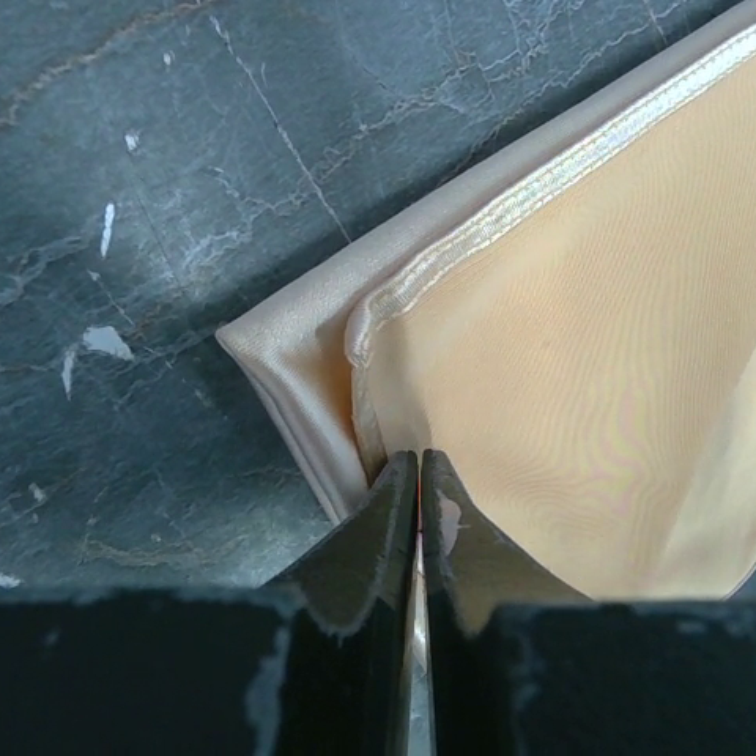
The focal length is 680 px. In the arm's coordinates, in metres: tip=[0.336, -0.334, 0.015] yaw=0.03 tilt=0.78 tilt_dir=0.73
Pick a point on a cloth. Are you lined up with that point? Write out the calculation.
Cloth: pixel (588, 326)
Where the gripper would land if lowered vertically: (404, 457)
Error right in the picture ≈ 0.057 m
Error up in the picture ≈ 0.019 m
Picture right, in the arm's axes = (cos(yaw), sin(yaw)) = (cos(0.03), sin(0.03)) = (1.000, 0.030)
Picture up, in the arm's axes = (-sin(yaw), cos(yaw)) = (-0.030, 1.000)
Move = error right × picture right + error up × picture up = 0.057 × (1.000, 0.030) + 0.019 × (-0.030, 1.000) = (0.056, 0.021) m
Target = tip + move = (0.336, -0.334) + (0.056, 0.021) = (0.392, -0.313) m
Length of the move = √(0.056² + 0.021²) = 0.060 m
Lined up (within 0.02 m)? 0.060 ≥ 0.02, so no
